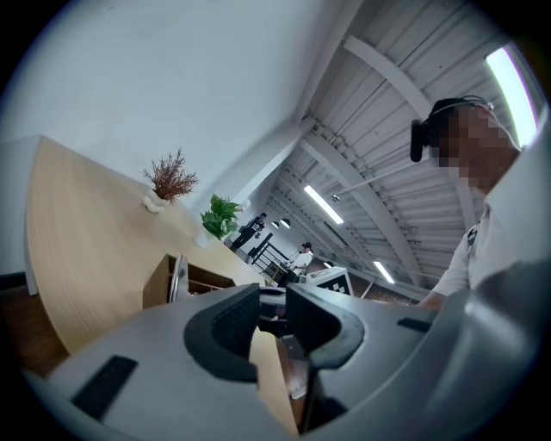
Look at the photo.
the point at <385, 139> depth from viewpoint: 128.2 centimetres
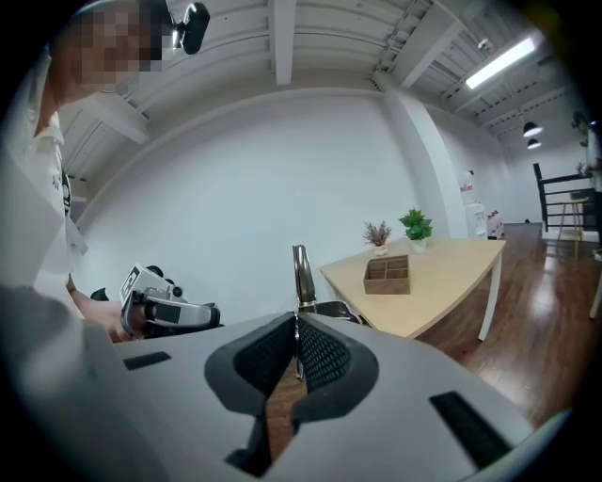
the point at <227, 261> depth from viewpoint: 120.8 centimetres
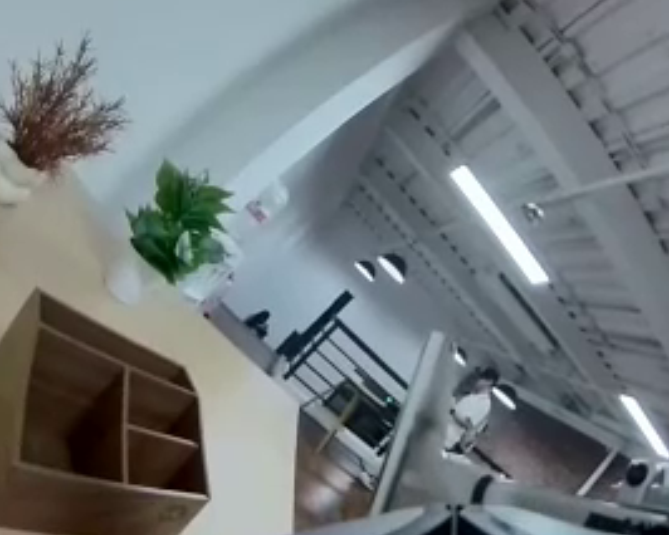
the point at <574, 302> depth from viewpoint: 365.3 centimetres
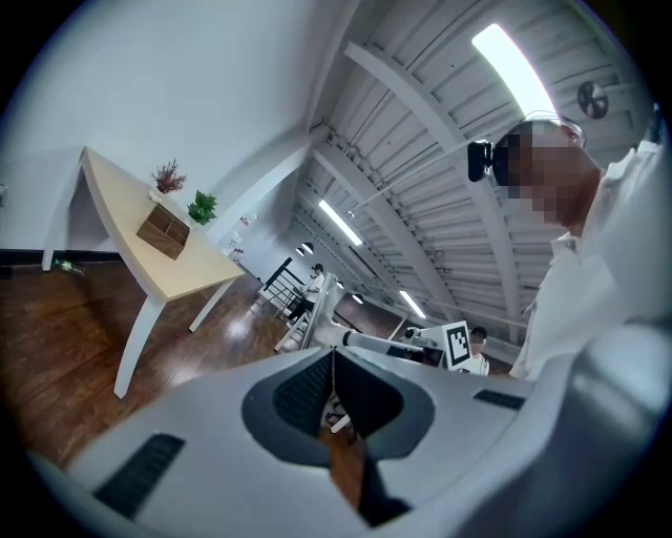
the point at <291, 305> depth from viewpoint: 360.1 centimetres
